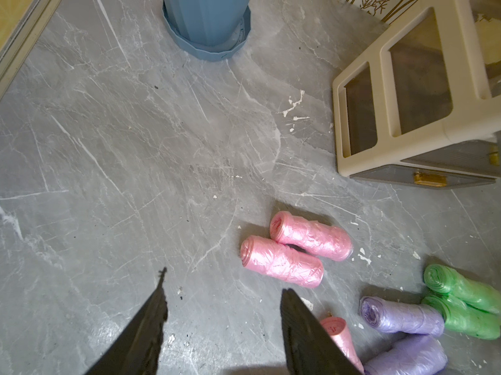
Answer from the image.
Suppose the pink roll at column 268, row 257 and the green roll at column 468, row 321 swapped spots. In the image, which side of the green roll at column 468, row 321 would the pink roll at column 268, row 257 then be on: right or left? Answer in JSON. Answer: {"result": "right"}
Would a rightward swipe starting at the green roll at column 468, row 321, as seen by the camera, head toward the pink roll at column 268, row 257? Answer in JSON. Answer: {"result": "no"}
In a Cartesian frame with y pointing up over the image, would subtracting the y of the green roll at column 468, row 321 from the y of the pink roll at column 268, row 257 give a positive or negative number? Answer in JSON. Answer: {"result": "positive"}
